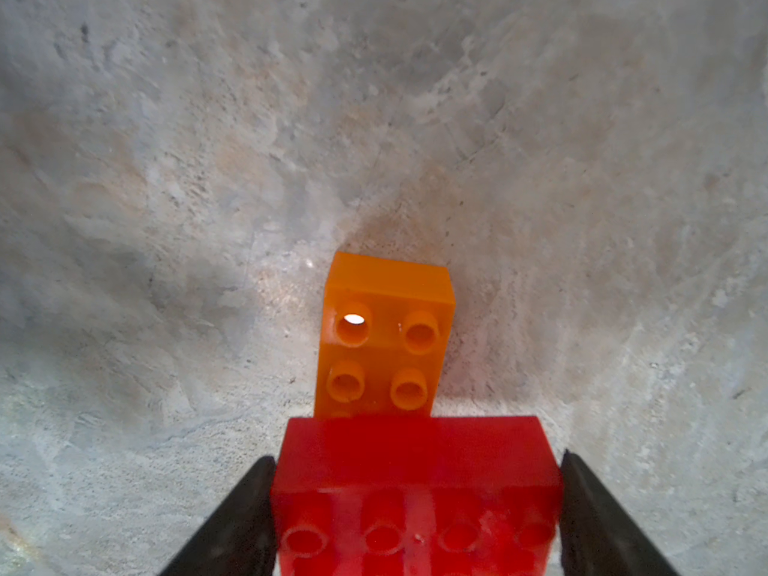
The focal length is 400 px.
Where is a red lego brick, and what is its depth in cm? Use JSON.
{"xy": [401, 500], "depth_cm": 7.8}
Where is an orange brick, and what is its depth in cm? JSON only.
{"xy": [389, 302], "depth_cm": 8.8}
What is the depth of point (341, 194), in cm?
10.8
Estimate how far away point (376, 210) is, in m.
0.11
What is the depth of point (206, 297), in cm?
11.8
